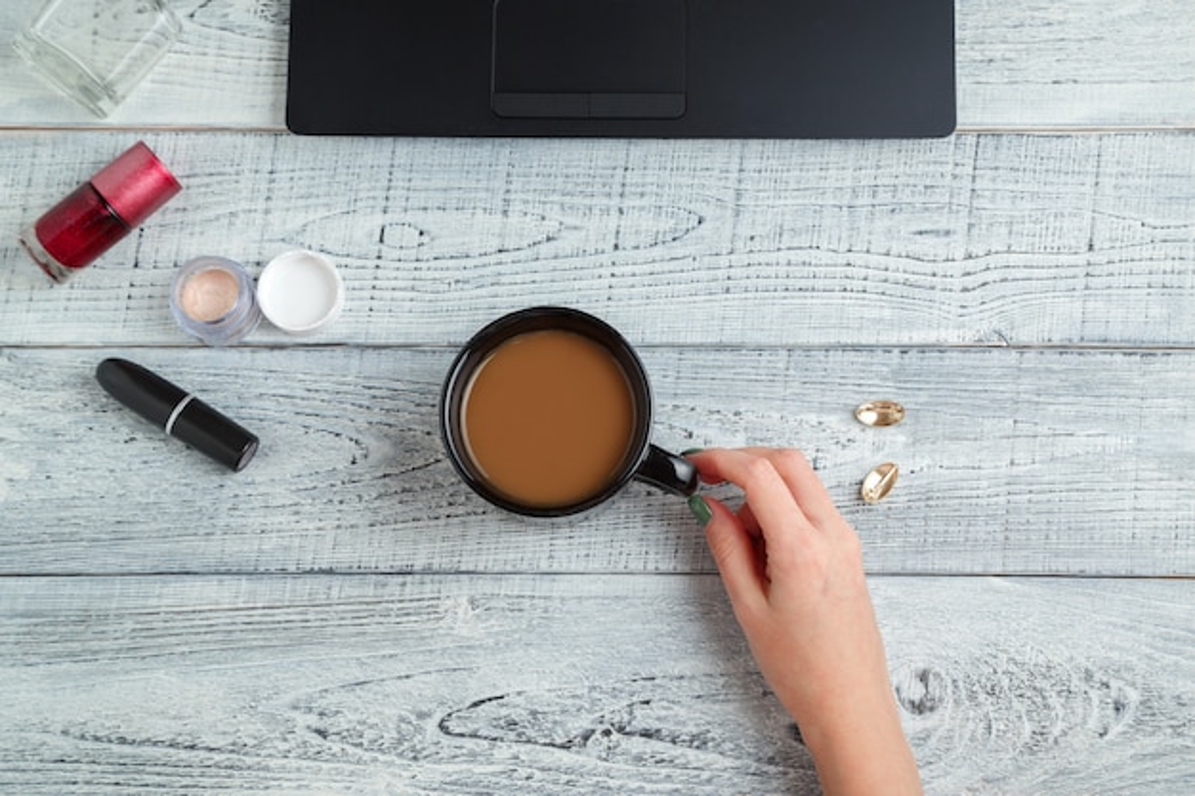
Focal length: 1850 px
Does a 2 cm opening suffice to grasp the white cream jar lid across its width? True or false?

false

Does a 2 cm opening suffice to grasp the loose powder container located at column 214, row 300 across its width? True or false?

false

Does a 6.4 cm opening suffice to grasp the red nail polish bottle across its width? True or false?

true

